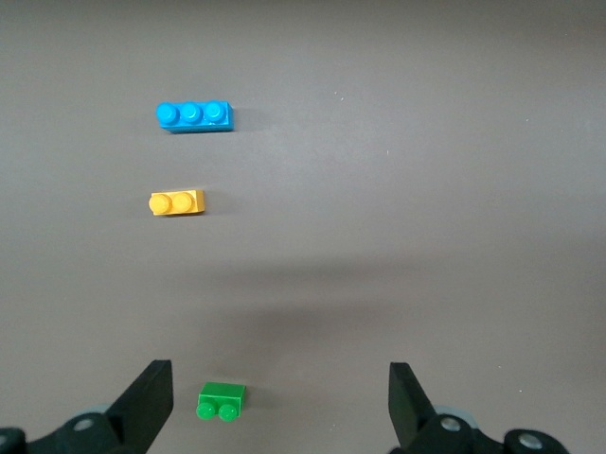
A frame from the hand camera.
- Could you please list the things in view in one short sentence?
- Three toy bricks lie on a plain grey surface, with two black gripper fingers at the bottom edge.
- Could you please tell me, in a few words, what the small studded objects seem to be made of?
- Shiny, hard plastic
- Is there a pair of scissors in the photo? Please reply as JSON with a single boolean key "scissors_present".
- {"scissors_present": false}
- In this image, is the green two-stud brick seen at column 222, row 401 over 100 cm away from the camera? Answer yes or no.
- No.
